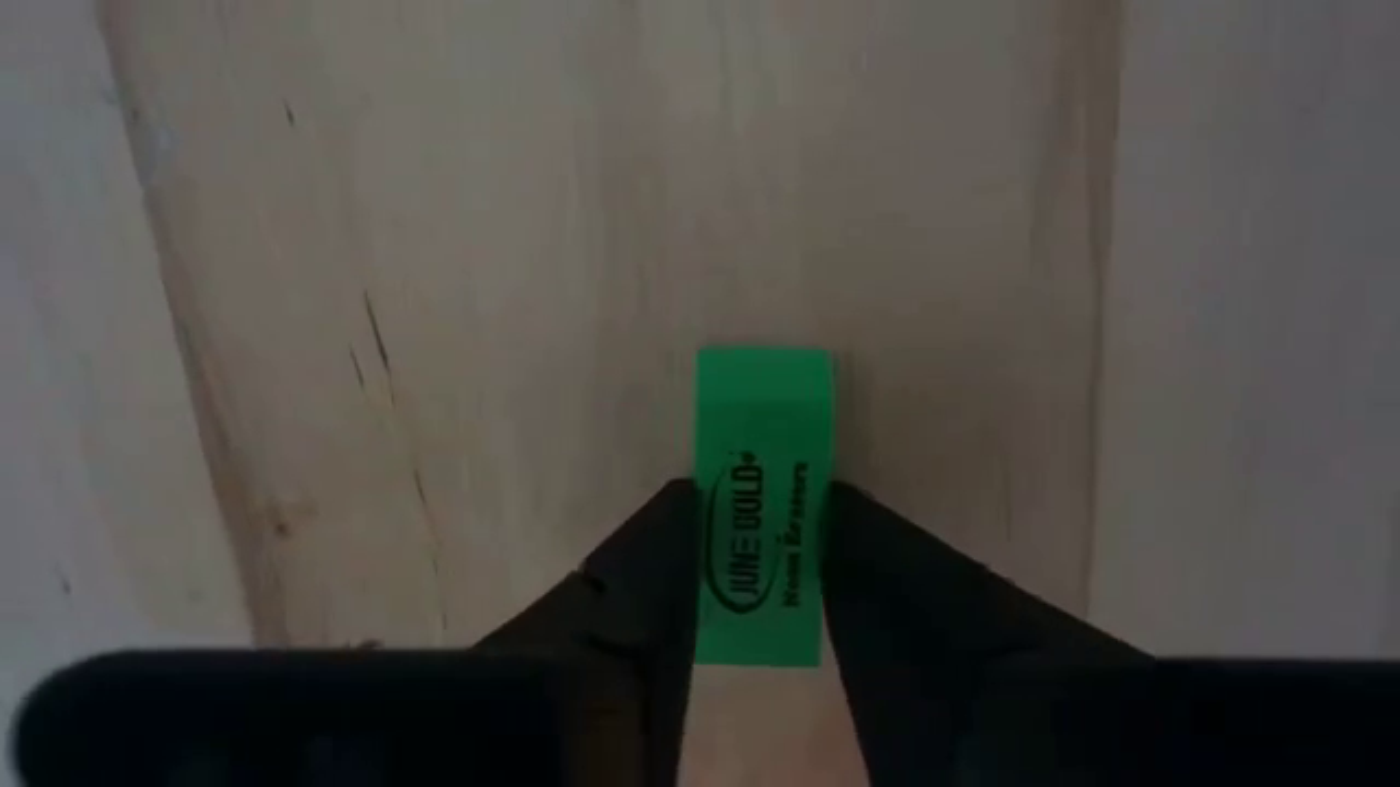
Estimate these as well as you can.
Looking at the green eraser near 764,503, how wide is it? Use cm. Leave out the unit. 1.6
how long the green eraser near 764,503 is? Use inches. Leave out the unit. 1.7
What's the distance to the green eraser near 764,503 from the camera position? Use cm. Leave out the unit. 9.4
